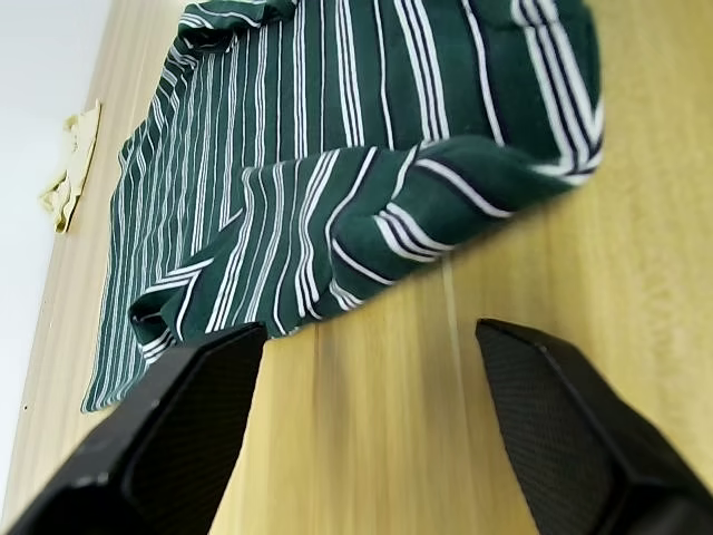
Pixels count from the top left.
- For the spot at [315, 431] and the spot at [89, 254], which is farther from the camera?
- The spot at [89, 254]
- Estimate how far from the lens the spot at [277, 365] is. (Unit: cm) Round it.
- 16 cm
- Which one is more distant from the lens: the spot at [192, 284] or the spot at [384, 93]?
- The spot at [192, 284]
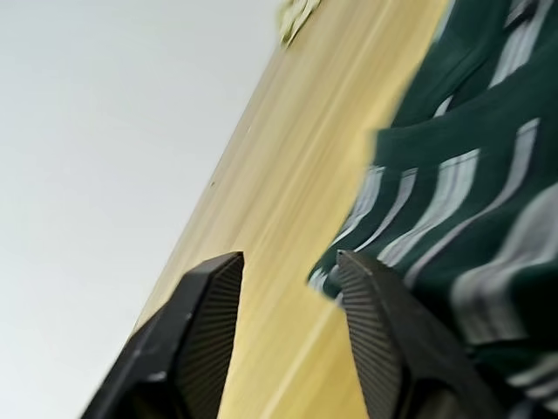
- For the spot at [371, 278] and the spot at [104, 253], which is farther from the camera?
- The spot at [104, 253]
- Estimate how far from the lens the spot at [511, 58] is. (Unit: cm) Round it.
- 12 cm
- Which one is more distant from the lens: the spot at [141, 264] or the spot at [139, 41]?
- The spot at [141, 264]
